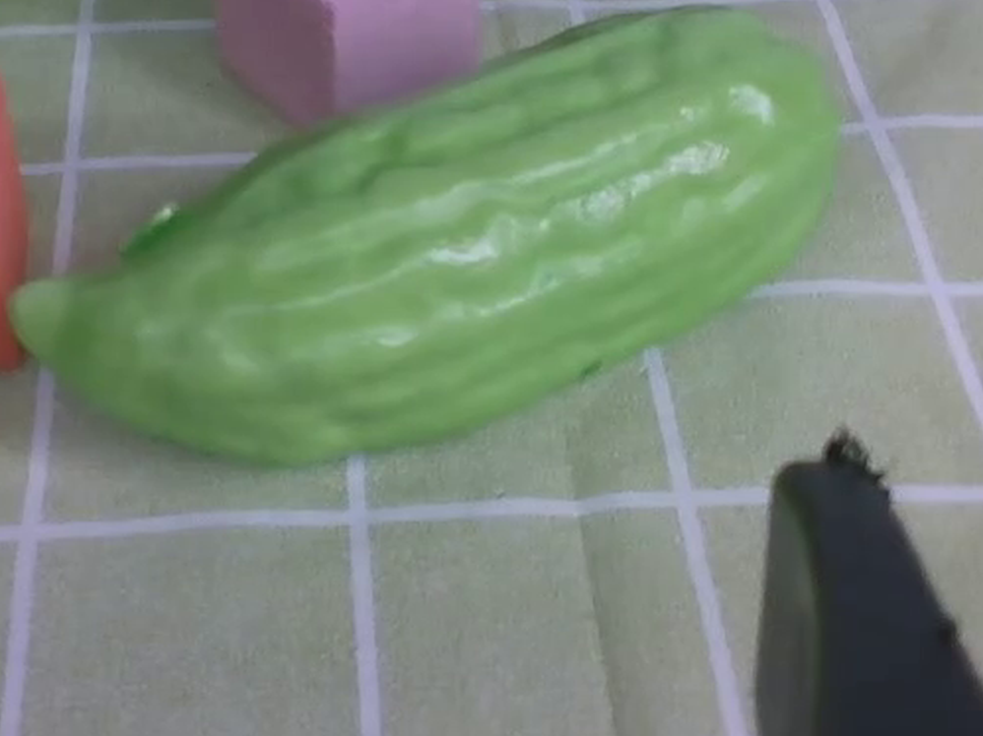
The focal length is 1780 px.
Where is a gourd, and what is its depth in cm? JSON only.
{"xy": [503, 229], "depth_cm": 25.0}
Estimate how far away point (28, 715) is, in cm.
24.5
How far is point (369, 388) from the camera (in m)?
0.25
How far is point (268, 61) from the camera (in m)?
0.33
